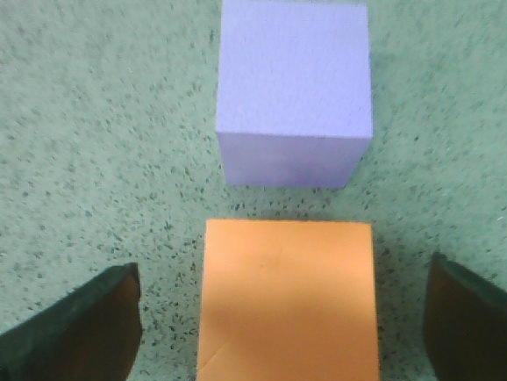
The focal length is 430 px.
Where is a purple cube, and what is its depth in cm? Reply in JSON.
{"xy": [295, 105], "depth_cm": 16.8}
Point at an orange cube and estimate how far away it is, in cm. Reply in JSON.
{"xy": [289, 337], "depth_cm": 14.2}
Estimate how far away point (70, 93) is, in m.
0.233
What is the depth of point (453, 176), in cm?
22.7
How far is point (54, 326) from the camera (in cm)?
7.3
